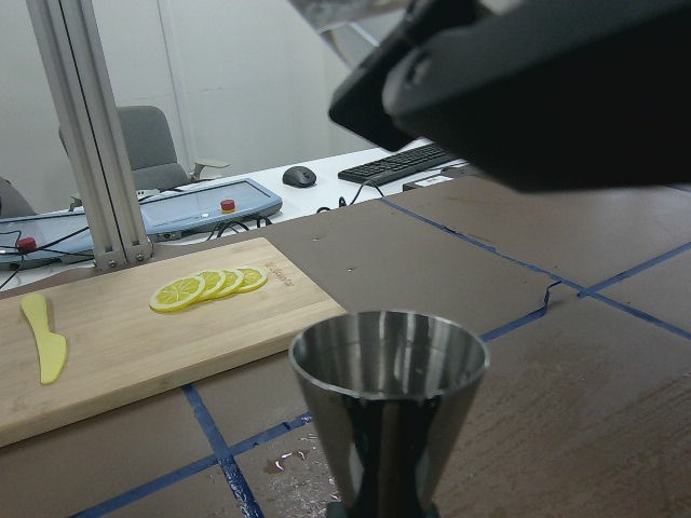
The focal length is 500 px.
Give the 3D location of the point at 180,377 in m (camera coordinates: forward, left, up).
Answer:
(0.418, 0.137, -0.096)

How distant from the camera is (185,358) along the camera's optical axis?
42.8 cm

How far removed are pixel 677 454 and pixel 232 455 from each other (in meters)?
0.298

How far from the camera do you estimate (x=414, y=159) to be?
138.8 cm

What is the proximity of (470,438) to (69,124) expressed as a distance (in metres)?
0.520

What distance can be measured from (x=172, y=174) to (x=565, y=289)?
1851mm

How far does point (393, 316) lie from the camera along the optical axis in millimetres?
148

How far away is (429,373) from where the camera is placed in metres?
0.145

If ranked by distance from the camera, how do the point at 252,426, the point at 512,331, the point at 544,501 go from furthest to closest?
the point at 512,331 > the point at 252,426 > the point at 544,501

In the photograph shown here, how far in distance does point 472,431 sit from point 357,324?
0.251 meters

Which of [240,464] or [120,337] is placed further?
[120,337]

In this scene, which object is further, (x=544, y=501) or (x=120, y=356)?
(x=120, y=356)

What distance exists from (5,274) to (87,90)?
1.684 ft

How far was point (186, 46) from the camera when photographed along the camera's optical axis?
2.348 metres

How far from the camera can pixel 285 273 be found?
22.28 inches

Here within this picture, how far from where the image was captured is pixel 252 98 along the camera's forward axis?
2596mm

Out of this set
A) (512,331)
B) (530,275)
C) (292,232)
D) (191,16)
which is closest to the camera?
(512,331)

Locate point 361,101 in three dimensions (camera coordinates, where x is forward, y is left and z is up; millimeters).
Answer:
(110, -3, 35)

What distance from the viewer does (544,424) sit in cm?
36.1

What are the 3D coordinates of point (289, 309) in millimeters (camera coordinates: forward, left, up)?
(493, 55, -47)

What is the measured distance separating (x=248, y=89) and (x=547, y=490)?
255.8 centimetres

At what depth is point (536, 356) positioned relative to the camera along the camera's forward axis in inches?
17.07

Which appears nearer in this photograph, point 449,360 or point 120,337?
point 449,360
